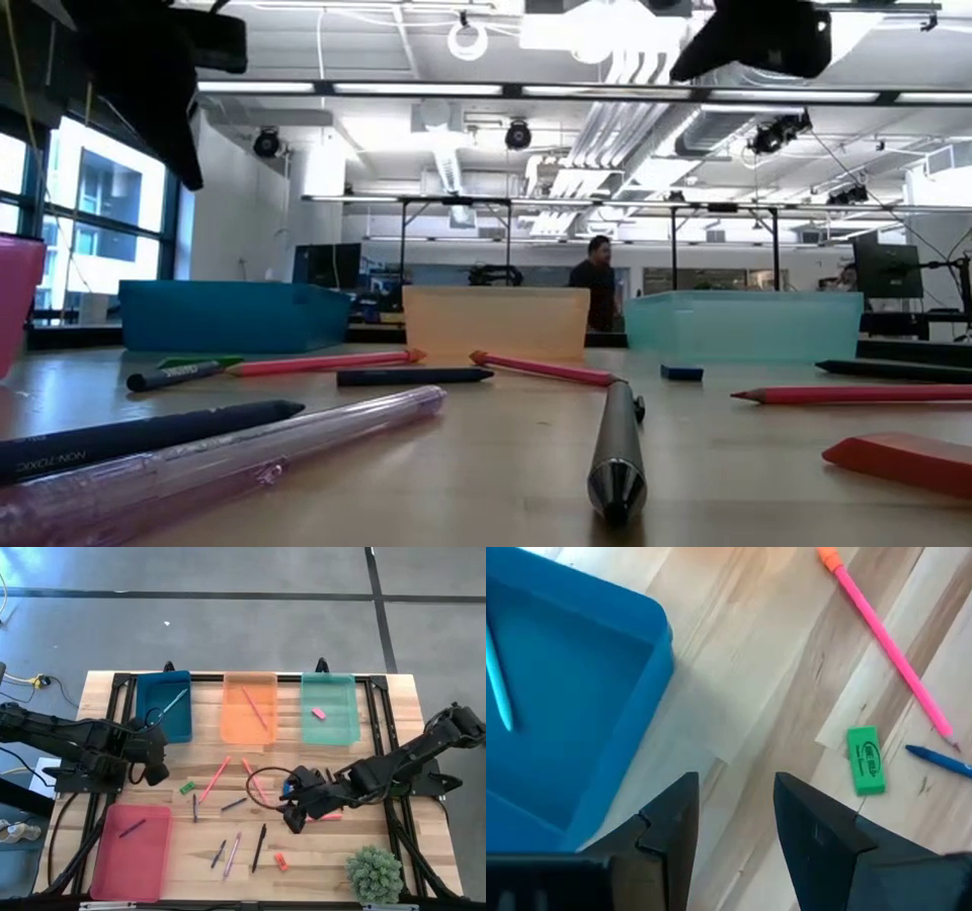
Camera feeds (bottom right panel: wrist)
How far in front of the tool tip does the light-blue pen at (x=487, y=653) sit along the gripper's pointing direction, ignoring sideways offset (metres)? 0.177 metres.
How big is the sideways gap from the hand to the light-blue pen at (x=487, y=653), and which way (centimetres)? 19.6 centimetres to the left.
